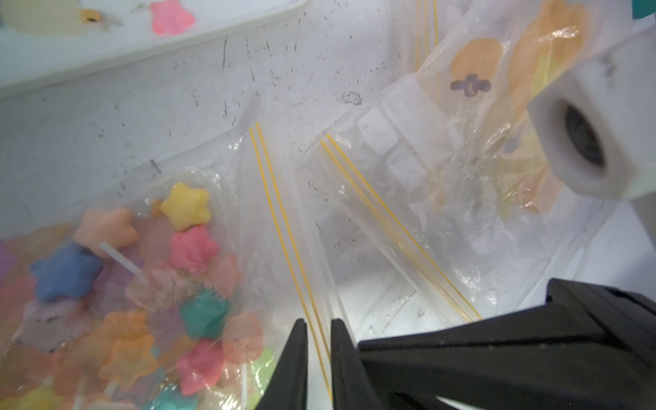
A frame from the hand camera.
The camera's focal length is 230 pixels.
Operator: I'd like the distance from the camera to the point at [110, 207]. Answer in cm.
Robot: That's 11.8 cm.
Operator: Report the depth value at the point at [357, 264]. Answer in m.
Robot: Around 0.156 m.
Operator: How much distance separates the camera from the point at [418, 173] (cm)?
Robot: Around 16.7 cm.
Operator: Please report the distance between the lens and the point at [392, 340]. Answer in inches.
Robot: Roughly 3.5 in.
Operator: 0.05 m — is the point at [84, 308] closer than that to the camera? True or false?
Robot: false
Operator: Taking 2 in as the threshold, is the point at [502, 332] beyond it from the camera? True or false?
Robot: true
